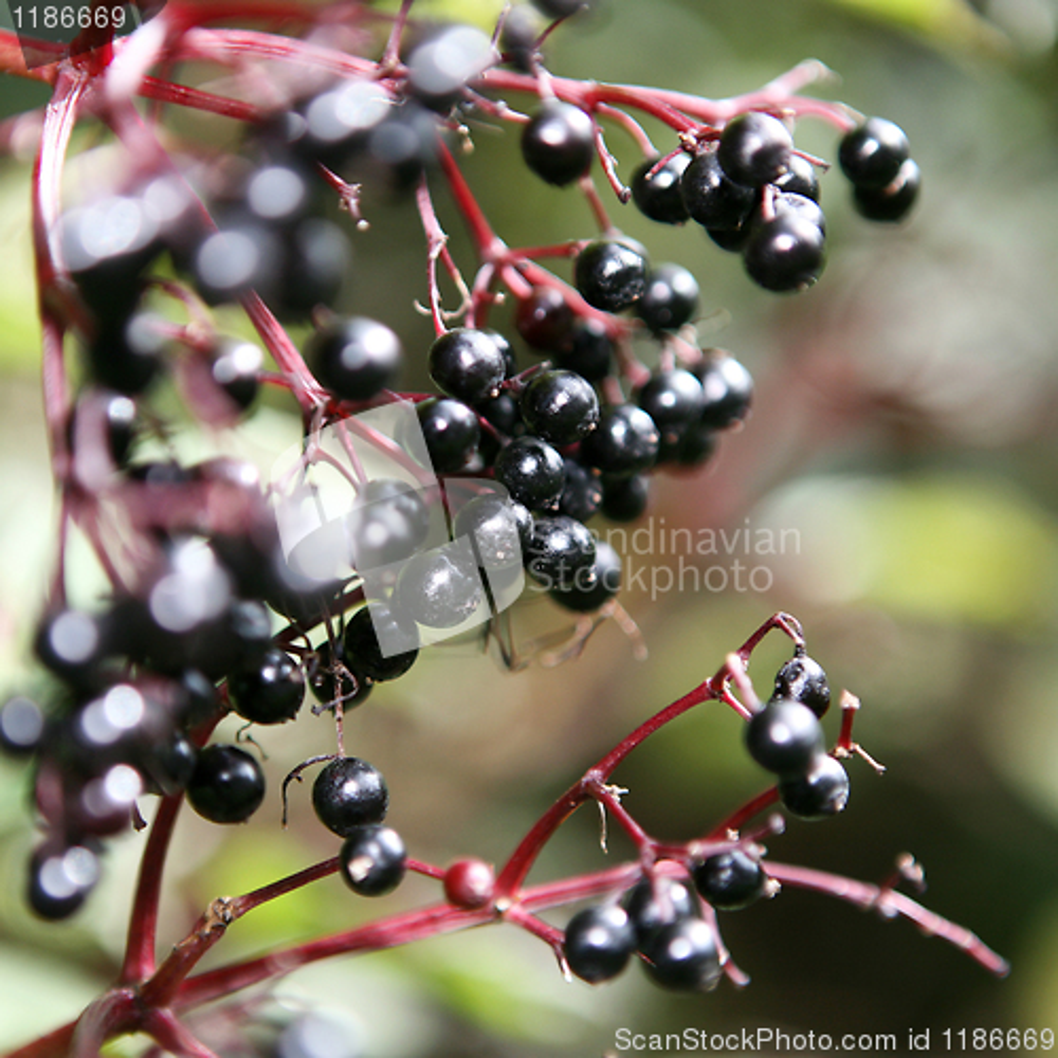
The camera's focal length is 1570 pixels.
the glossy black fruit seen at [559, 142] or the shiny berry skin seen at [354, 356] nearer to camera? the shiny berry skin
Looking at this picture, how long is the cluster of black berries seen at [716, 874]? 25 millimetres
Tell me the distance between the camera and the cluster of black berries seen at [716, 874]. 109 millimetres
